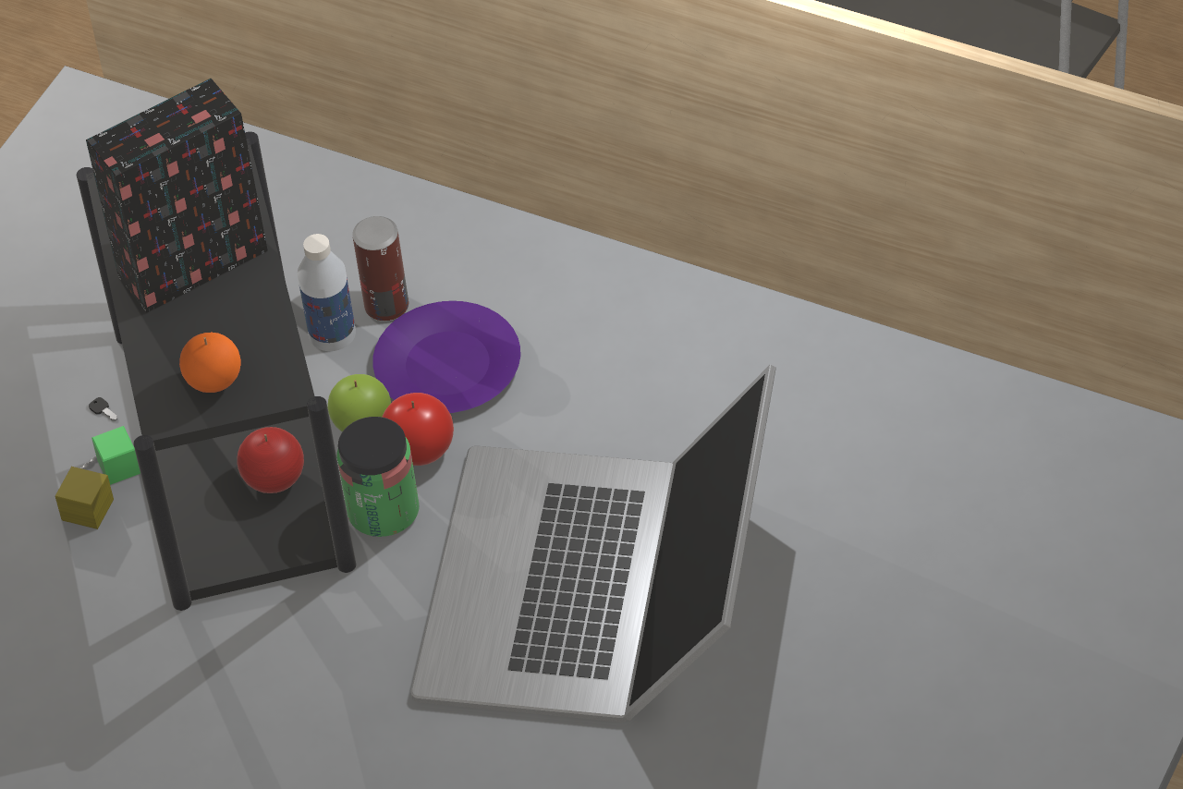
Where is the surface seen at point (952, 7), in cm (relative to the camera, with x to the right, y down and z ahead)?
(49.4, -53.0, 532.5)

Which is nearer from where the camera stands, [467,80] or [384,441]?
[384,441]

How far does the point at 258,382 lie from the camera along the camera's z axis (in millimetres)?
4177

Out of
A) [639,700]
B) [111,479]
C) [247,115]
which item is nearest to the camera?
[639,700]

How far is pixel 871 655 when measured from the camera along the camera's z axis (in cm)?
423.9

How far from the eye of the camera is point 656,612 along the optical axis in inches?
167.05

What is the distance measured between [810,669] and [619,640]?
211mm

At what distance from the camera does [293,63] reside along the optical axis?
483.6 cm

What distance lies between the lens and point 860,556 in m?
4.327

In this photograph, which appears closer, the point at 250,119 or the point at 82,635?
the point at 82,635

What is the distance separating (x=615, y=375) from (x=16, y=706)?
0.795 m

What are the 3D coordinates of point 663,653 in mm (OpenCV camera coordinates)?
(77, 278, 4165)

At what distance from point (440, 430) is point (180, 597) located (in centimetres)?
35.0

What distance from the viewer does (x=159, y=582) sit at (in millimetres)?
4369

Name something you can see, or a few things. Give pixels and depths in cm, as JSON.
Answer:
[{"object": "bottle", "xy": [325, 296], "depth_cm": 450.1}, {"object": "can", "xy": [381, 268], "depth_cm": 452.3}]

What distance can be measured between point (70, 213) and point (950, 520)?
116.8 centimetres

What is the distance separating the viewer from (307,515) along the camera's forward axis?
14.419ft

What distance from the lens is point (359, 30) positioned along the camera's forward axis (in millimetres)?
4727
